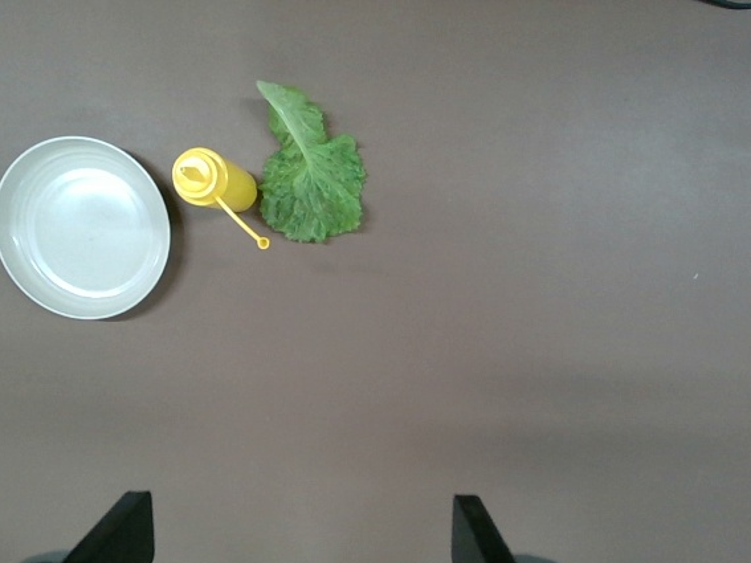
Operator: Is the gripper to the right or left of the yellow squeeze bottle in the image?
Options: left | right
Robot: right
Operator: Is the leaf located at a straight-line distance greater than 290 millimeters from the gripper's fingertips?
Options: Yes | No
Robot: Yes
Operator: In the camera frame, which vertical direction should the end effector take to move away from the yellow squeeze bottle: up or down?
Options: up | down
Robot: down
